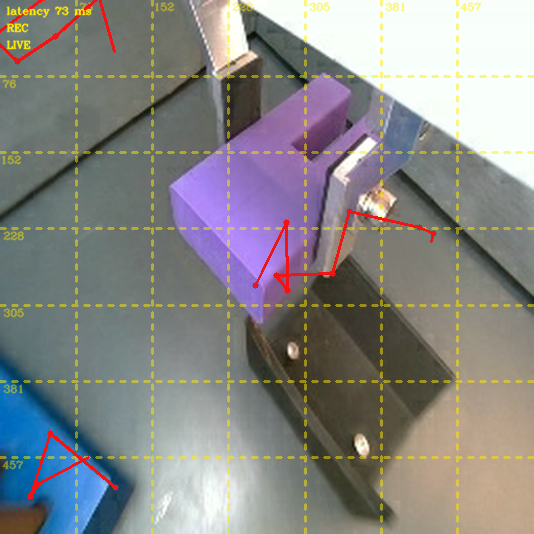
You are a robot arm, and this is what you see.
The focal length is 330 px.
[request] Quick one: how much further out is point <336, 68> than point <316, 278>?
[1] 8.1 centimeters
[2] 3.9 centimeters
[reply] [1] 8.1 centimeters
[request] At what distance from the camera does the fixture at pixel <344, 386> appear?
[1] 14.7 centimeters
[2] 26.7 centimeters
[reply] [2] 26.7 centimeters
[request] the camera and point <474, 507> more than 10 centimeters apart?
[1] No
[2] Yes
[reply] [2] Yes
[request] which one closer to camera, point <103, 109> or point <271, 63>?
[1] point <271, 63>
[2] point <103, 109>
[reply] [2] point <103, 109>
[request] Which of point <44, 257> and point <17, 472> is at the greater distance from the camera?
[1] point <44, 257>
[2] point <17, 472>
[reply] [1] point <44, 257>
